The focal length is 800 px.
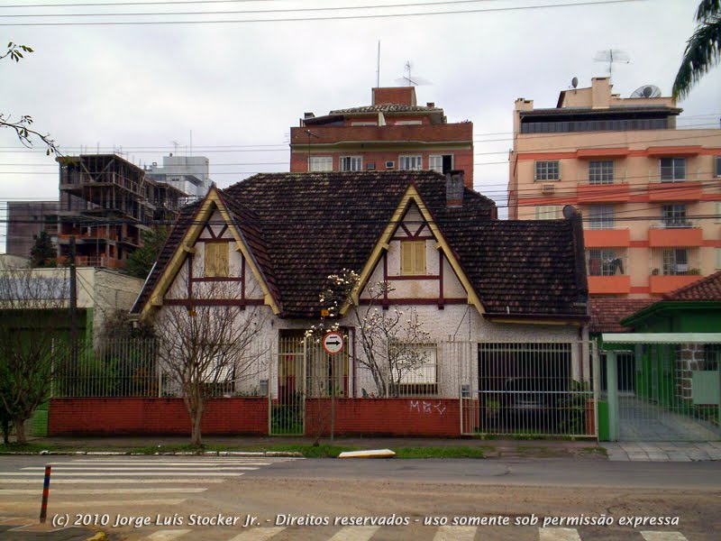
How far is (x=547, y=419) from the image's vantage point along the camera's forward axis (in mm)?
20891

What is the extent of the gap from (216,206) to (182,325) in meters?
5.33

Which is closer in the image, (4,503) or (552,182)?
(4,503)

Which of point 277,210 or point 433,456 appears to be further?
point 277,210

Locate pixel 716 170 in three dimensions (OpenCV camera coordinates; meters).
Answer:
(23.42, -6.54, 52.66)

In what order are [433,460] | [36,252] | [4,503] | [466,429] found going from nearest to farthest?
[4,503] → [433,460] → [466,429] → [36,252]

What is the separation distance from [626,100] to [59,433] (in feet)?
165

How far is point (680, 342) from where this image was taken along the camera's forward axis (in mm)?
19875

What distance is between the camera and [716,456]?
17828mm

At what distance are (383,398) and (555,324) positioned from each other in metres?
5.89

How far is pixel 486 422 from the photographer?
70.0 feet

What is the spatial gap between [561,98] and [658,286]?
18.6 meters

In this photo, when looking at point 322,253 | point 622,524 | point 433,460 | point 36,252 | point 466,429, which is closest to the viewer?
point 622,524

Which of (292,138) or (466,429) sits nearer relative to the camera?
(466,429)

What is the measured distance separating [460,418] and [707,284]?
9.64 meters

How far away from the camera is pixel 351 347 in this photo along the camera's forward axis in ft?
81.2

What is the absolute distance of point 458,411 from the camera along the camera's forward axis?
2150 cm

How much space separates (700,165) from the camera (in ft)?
174

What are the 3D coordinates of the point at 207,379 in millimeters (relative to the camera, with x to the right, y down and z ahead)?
(-4013, 2853, 21047)

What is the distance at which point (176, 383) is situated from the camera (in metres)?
23.4

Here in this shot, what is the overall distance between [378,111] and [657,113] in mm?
20088

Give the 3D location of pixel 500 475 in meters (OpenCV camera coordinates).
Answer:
(2.57, 3.76, 14.69)

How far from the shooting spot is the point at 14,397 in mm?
21250
